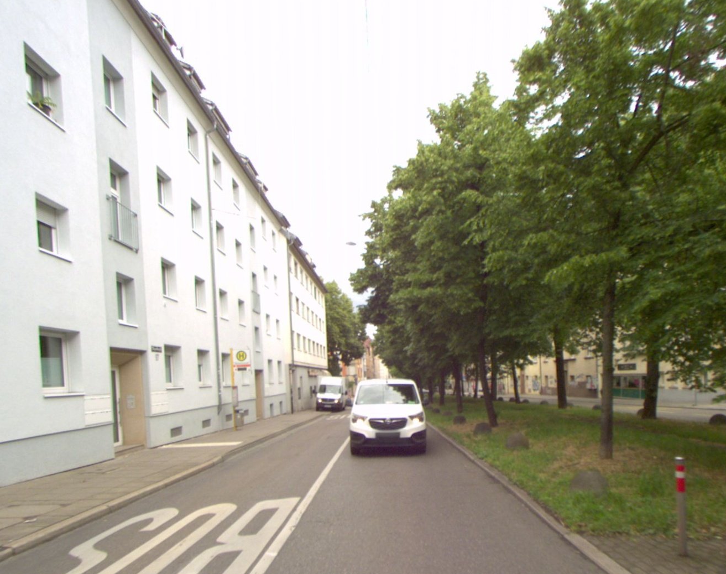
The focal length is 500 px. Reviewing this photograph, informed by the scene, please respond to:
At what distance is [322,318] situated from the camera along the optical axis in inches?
2128

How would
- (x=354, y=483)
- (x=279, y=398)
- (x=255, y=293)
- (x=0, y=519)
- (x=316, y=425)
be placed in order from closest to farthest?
1. (x=0, y=519)
2. (x=354, y=483)
3. (x=316, y=425)
4. (x=255, y=293)
5. (x=279, y=398)

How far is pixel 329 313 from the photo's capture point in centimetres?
5912

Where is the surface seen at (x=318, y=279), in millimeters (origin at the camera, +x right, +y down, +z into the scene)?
(-4303, -558, 50675)

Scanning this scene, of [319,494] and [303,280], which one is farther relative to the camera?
[303,280]

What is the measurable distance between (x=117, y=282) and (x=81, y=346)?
2.94 meters

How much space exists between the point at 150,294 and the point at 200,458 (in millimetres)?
5379

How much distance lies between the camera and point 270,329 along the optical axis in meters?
31.2

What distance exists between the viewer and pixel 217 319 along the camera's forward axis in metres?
20.8

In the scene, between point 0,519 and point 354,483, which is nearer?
point 0,519

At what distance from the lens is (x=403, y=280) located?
21.7 metres

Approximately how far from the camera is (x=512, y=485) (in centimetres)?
694

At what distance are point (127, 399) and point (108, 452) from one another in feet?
7.60

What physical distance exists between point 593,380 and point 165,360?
37.9 m

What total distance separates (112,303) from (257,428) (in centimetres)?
1047

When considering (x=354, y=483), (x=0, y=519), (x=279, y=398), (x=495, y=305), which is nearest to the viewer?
(x=0, y=519)

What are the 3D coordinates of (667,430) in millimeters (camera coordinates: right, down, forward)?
(7752, 3582, 12045)

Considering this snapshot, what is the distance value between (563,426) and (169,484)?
409 inches

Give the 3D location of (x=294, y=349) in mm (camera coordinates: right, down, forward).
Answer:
(-4675, 4379, 34873)

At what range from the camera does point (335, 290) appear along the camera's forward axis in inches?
2426

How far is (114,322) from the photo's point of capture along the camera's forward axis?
13.1m

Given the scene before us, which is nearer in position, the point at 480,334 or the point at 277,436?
the point at 480,334

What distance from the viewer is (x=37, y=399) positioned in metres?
9.82
